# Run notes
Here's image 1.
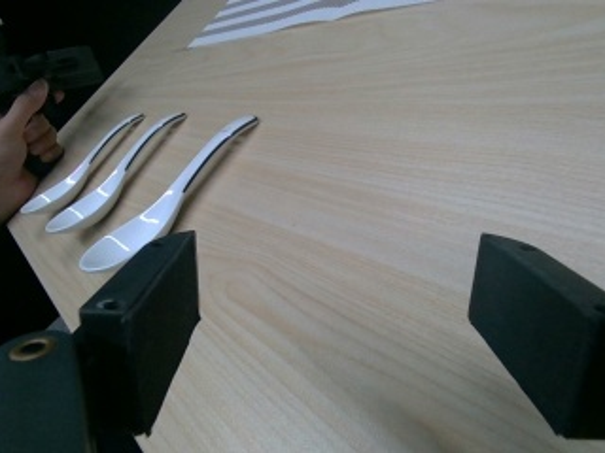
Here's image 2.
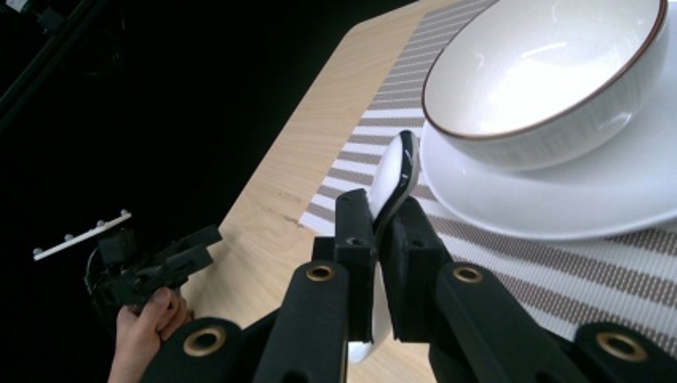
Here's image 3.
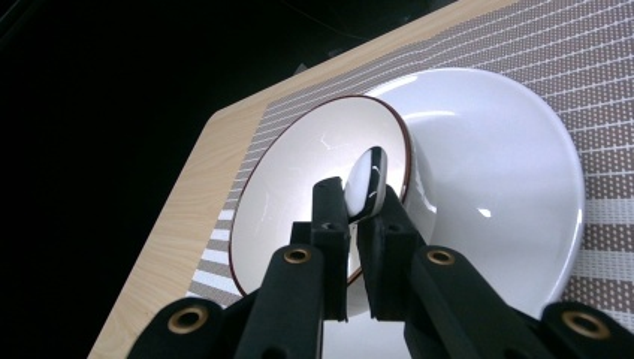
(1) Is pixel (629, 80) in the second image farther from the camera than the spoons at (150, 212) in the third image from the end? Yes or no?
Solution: No
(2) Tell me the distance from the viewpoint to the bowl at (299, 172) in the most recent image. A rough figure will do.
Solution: 8 inches
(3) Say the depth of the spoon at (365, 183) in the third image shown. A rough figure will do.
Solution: 3 inches
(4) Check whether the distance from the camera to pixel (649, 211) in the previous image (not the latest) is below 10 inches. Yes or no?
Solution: Yes
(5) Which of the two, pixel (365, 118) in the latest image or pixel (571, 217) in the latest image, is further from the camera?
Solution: Pixel (365, 118) in the latest image
